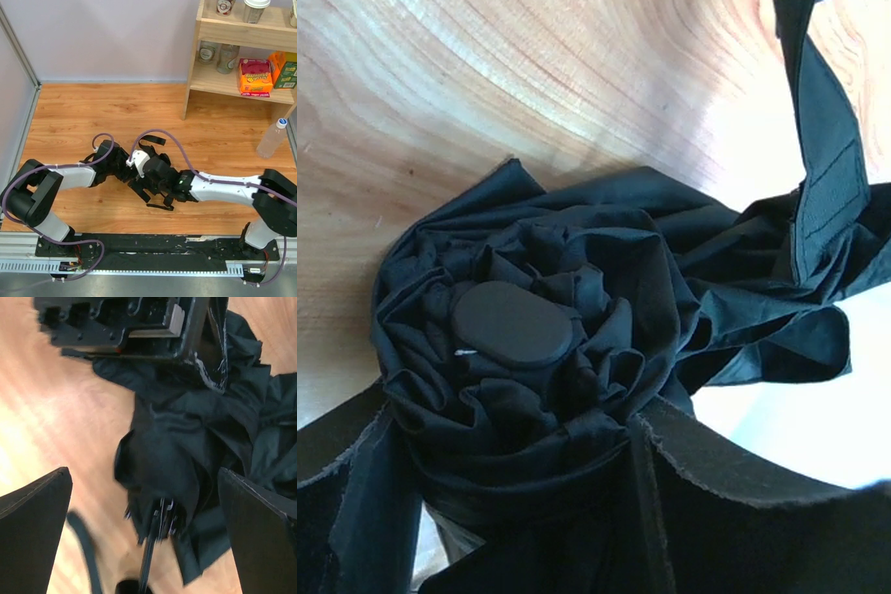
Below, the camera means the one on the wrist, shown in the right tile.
**Question:** Relative to my fingertips, how far to the side is the strap located at (825, 113)? No need to be exact. Answer in a sentence.
**Answer:** For the fingers to line up with the strap located at (825, 113), the hand should shift 83 mm right.

**Question:** Distance from the end of the fingers to the round cap located at (513, 324), please. No need to be exact. Answer in a sentence.
**Answer:** The straight-line distance between the gripper tips and the round cap located at (513, 324) is 41 mm.

**Question:** Is the closest approach of the TCP's axis to the umbrella located at (539, 269) within 20 mm?
**Answer:** No.

**Question:** How far is the strap located at (825, 113) in front of your fingers, counting only the gripper's forward direction? No need to be exact. Answer in a sentence.
**Answer:** The axial distance from the jaws to the strap located at (825, 113) is 47 mm.

